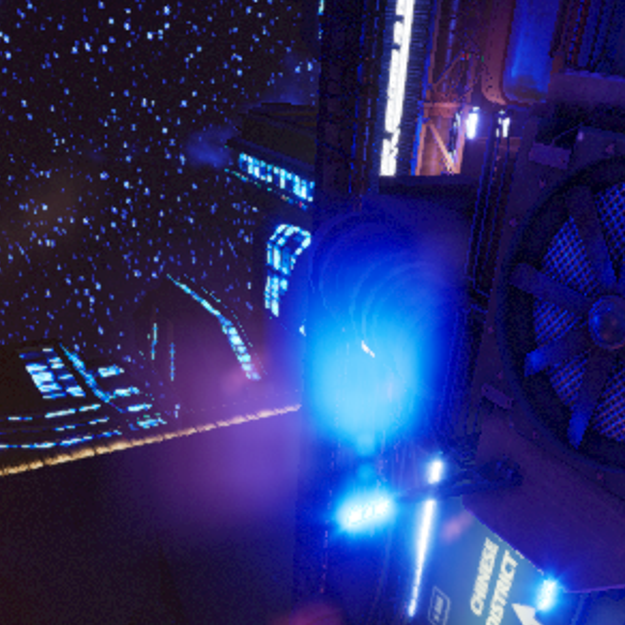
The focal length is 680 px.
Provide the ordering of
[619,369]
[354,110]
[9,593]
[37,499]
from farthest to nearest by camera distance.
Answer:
1. [37,499]
2. [9,593]
3. [354,110]
4. [619,369]

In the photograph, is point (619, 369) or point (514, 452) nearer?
point (619, 369)

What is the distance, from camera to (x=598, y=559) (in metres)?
9.74

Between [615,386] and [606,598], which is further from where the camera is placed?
[606,598]

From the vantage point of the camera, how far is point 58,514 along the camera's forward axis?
75423 millimetres

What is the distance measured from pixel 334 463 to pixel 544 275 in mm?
45851

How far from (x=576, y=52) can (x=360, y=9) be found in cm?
1462

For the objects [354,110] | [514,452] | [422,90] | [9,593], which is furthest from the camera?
[9,593]

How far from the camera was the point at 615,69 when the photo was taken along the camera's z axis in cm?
967

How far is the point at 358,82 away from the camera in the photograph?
45985 millimetres

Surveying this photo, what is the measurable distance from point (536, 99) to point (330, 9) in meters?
14.2

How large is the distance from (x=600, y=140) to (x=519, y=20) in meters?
32.6

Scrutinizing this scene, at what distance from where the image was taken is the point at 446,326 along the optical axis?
16330 mm

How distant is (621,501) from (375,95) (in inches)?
1563

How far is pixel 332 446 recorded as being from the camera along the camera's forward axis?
179 ft

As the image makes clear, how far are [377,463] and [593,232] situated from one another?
4245cm

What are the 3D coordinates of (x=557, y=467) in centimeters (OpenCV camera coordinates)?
(391, 247, 1033)

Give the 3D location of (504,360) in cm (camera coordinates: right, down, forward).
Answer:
(283, 76, 993)

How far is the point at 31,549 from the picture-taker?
72.8 metres

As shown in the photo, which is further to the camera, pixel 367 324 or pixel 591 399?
pixel 367 324

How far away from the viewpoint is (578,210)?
29.3ft

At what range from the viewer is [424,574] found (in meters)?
20.8

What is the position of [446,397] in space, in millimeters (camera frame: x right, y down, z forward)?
(2567, 1664, 12799)
